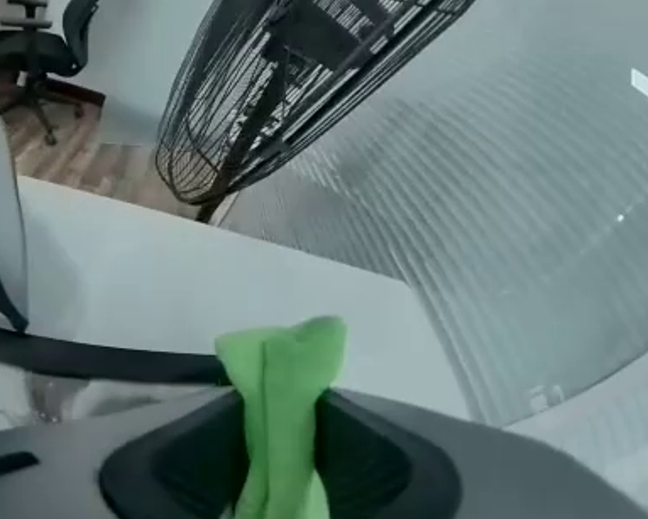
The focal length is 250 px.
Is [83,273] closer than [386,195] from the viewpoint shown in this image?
Yes

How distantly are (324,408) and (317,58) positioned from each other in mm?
494

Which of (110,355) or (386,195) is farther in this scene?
(386,195)

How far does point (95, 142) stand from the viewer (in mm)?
1111

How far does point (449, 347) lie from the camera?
39.3 cm

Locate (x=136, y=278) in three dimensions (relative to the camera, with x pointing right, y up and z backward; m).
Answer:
(-0.117, -0.011, -0.133)

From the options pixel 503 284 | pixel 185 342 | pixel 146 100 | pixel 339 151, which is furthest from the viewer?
pixel 146 100

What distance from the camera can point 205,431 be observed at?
0.064 m

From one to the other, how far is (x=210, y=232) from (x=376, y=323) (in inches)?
8.13

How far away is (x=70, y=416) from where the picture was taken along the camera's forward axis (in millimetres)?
64

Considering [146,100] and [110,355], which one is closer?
[110,355]

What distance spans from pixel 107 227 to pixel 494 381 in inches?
19.00

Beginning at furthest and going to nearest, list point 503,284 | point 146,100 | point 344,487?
point 146,100
point 503,284
point 344,487

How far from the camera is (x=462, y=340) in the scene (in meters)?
0.382

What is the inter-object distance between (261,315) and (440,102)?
0.603 m

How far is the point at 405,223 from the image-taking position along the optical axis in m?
0.523

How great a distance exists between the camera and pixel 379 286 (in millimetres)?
358

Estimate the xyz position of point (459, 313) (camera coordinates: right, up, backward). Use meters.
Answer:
(0.223, -0.087, -0.399)

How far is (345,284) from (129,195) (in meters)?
1.362

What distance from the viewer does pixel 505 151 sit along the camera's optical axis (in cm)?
39.4

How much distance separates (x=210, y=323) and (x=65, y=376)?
0.090 metres

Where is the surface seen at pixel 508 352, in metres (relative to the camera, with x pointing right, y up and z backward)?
(0.269, -0.130, -0.325)

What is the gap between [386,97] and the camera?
65.2 centimetres
